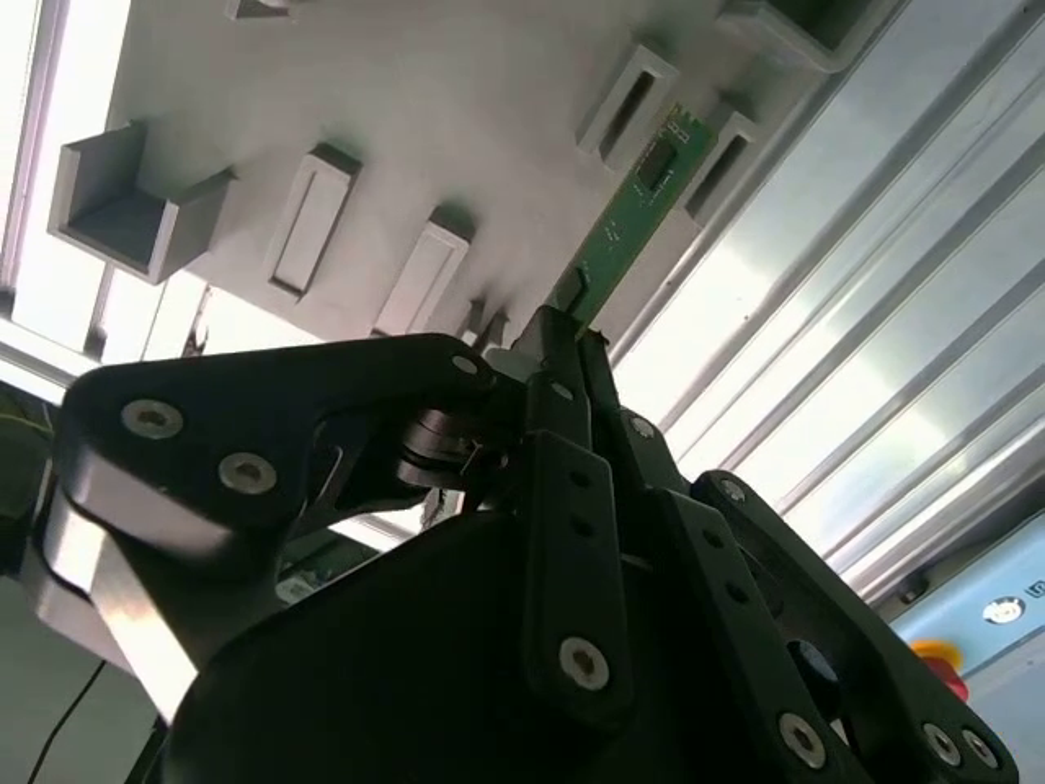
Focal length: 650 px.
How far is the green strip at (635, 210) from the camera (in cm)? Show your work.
Actual size ~ 5.6 cm
Opposite edges: (567, 311), (697, 121)
Size in pixels = sqrt((697 - 567)**2 + (311 - 121)**2) = 230 px
Distance = focal length * actual size / size in pixels = 650 * 5.6 / 230 = 15.8 cm
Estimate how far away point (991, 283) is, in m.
0.253
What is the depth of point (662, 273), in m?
0.251
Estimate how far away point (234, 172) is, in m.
0.238
